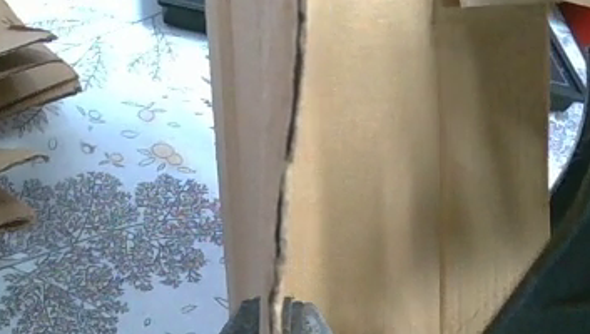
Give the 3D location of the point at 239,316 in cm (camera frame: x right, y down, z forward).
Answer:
(-1.0, 2.7, 12.6)

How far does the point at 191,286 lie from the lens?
31.0cm

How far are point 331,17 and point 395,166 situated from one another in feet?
0.169

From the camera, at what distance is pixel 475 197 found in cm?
24.5

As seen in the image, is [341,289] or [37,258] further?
[37,258]

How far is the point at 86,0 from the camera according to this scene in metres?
0.411

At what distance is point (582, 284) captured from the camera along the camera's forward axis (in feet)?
0.722

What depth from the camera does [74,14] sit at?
400 mm

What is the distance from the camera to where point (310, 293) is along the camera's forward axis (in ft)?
0.743

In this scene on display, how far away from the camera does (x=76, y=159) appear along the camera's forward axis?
332 mm

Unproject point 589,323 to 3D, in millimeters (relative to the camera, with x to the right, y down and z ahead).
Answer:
(92, 49, 221)

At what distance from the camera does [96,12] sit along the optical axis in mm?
409

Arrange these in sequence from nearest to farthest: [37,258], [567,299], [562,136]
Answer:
[567,299], [37,258], [562,136]

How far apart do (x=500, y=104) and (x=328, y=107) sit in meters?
0.061

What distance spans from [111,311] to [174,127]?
116mm

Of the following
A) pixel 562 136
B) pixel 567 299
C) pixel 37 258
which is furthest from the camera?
pixel 562 136

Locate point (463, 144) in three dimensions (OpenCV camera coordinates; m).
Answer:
(0.057, -0.007, 0.244)

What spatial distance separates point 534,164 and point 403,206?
4.9 centimetres

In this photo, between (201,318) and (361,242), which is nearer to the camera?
(361,242)

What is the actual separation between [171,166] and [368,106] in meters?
0.148

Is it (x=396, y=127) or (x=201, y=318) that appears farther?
(x=201, y=318)

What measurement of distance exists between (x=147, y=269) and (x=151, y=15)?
177 mm

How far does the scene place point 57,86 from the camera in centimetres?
32.5
